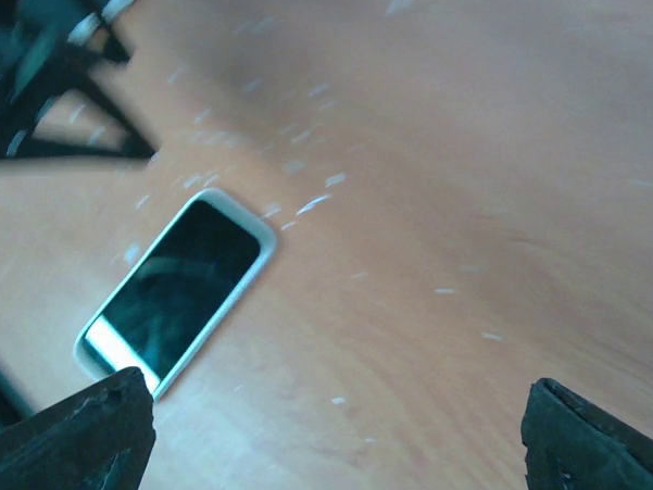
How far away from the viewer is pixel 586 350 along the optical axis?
27.2 centimetres

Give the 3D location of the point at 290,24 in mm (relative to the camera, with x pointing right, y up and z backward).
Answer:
(-30, 187, -359)

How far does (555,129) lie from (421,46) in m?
0.123

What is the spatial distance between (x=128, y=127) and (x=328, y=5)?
23.2cm

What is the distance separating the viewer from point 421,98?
32.9 centimetres

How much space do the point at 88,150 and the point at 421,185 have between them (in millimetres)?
213

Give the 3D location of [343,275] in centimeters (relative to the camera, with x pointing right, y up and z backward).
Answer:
(1.2, -2.2, -30.4)

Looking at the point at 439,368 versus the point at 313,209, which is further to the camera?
the point at 313,209

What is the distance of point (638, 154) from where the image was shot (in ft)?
0.979

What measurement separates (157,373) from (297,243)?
135mm

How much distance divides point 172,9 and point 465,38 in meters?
0.256

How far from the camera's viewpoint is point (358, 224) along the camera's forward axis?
311 mm

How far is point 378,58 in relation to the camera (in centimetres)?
34.1

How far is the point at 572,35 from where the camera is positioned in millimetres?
326

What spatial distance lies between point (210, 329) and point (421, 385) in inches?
5.95

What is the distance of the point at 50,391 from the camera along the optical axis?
0.309 metres

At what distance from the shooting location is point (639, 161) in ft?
0.975

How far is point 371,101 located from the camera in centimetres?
33.3

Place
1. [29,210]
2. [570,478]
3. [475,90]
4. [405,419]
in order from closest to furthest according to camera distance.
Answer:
[570,478]
[405,419]
[475,90]
[29,210]

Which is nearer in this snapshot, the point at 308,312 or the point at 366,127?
the point at 308,312

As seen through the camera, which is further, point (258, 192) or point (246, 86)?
point (246, 86)

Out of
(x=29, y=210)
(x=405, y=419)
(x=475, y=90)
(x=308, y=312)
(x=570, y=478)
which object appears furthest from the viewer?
(x=29, y=210)

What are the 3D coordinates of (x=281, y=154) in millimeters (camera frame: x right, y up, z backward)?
(-35, 70, -332)
